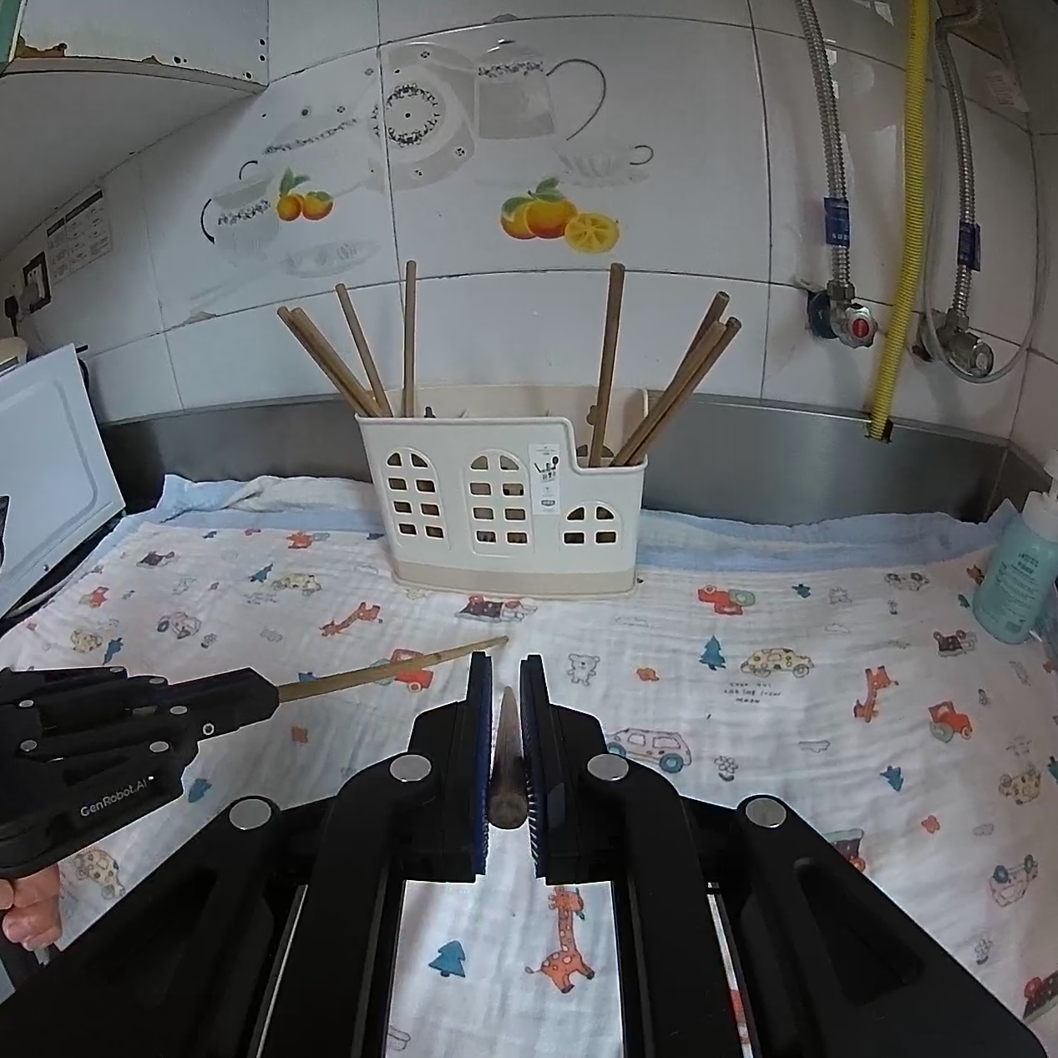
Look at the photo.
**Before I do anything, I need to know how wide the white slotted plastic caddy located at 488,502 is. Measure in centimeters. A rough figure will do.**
19 centimeters.

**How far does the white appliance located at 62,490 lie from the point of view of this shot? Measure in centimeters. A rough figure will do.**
46 centimeters.

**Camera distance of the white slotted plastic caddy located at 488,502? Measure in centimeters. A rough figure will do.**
35 centimeters.

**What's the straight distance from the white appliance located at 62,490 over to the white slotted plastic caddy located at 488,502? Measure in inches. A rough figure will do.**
21 inches.

